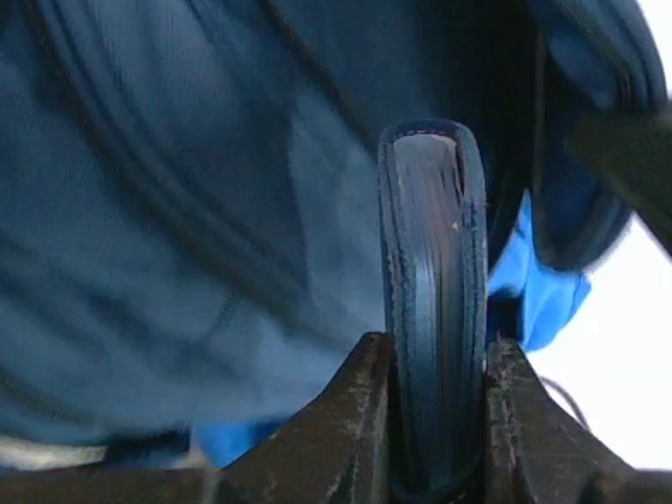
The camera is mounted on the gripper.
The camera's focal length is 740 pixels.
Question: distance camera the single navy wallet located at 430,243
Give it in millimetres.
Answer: about 109 millimetres

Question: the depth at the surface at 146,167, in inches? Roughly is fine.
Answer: about 8 inches

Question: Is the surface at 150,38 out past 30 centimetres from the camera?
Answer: no

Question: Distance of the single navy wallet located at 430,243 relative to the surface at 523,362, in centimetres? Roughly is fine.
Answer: about 3 centimetres

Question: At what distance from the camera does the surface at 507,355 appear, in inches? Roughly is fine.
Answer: about 5 inches

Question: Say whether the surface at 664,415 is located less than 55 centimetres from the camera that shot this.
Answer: no

